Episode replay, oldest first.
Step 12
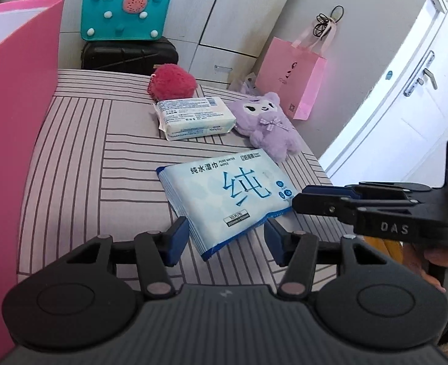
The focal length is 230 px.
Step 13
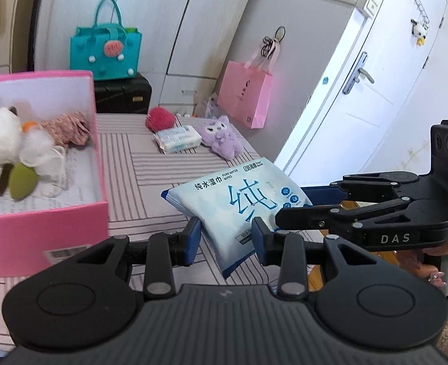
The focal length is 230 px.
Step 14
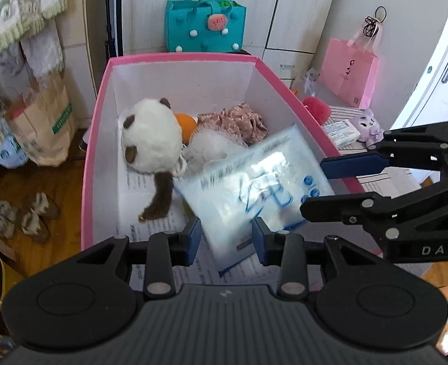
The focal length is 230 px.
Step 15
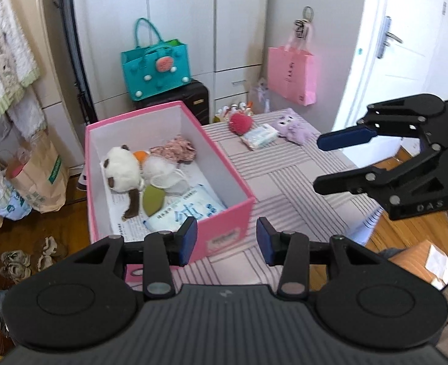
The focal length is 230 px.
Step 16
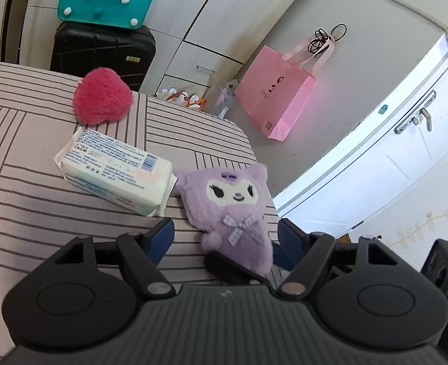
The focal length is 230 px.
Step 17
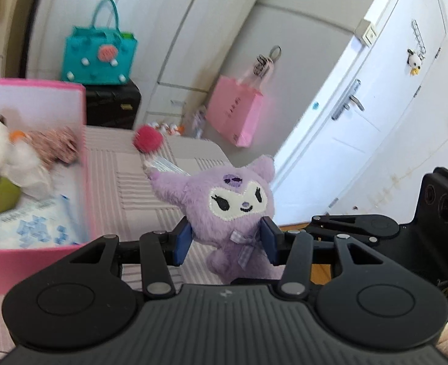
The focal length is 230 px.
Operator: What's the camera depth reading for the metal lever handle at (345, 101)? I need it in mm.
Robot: approximately 847 millimetres
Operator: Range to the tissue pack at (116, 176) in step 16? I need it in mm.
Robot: approximately 148 millimetres
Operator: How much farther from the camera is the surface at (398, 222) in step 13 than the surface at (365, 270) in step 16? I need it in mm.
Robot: 47 millimetres
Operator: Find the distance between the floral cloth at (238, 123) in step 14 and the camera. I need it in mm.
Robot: approximately 270 millimetres
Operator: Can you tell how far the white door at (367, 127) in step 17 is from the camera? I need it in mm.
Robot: approximately 1096 millimetres
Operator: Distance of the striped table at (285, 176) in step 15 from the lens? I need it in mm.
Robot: approximately 465 millimetres
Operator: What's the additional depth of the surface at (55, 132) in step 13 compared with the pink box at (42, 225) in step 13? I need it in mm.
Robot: approximately 127 millimetres
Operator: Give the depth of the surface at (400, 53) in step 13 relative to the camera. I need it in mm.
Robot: approximately 806 millimetres
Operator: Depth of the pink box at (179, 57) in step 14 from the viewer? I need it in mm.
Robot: approximately 257 millimetres
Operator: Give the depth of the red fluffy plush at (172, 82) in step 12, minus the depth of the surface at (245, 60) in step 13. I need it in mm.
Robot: -852 millimetres
